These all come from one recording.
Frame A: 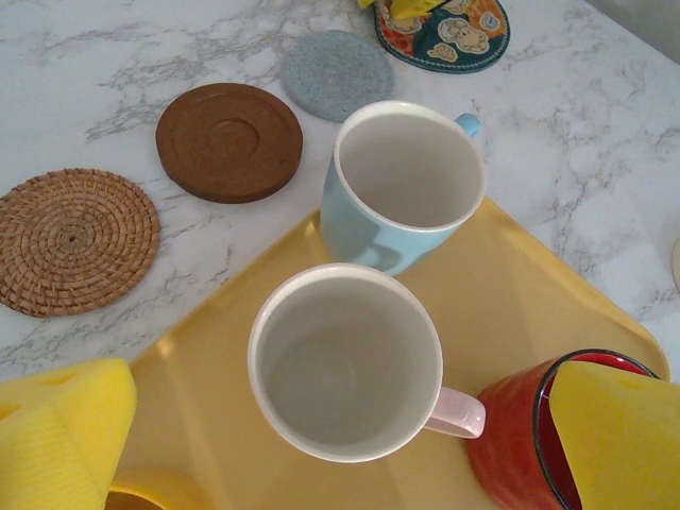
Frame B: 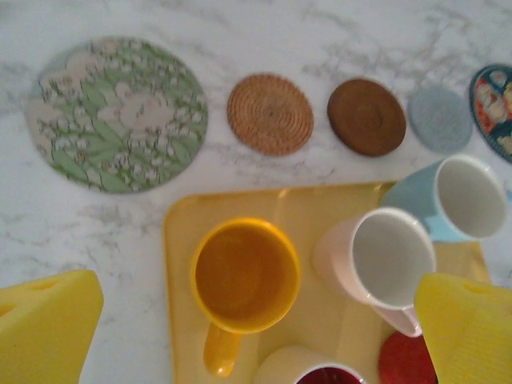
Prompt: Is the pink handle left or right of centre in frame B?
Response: right

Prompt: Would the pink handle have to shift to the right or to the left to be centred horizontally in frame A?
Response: left

